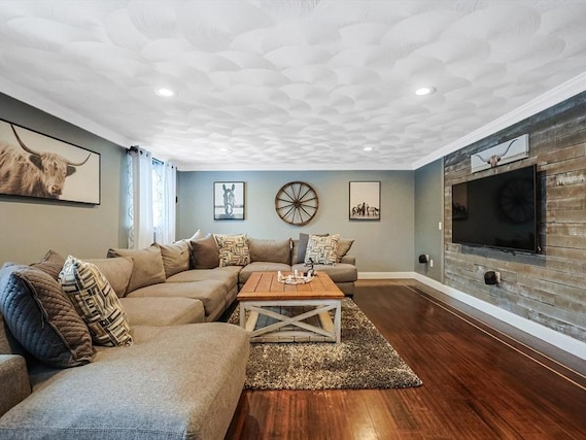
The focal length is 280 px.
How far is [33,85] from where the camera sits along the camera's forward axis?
2390 millimetres

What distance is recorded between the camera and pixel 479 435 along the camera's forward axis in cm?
143

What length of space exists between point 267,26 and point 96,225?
124 inches

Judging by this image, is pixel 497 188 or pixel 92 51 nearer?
pixel 92 51

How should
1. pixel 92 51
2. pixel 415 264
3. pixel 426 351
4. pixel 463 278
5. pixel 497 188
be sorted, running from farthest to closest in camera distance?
pixel 415 264 → pixel 463 278 → pixel 497 188 → pixel 426 351 → pixel 92 51

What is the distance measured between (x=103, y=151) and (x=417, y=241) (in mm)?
5292

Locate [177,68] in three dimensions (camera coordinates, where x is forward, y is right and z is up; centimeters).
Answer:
(209, -86, 114)

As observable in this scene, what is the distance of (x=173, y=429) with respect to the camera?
2.91 feet

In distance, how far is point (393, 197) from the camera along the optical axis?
5.45 meters

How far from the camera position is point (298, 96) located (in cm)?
252

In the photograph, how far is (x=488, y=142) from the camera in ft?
10.9

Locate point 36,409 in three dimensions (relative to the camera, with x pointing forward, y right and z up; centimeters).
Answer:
(96, -86, -64)

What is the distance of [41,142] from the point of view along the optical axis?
2.66 meters

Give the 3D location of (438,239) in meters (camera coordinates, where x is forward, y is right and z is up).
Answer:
(4.50, 2.42, -0.32)

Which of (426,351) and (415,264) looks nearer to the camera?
(426,351)

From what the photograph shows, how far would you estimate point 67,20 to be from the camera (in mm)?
1612

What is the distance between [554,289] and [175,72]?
3.74 meters

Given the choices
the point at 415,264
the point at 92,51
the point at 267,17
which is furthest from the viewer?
the point at 415,264

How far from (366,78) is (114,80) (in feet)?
6.70

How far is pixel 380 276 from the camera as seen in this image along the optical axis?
17.8 feet

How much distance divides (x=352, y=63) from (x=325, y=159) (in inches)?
117

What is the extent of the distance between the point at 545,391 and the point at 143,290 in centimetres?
324

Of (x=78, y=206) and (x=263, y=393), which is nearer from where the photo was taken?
(x=263, y=393)
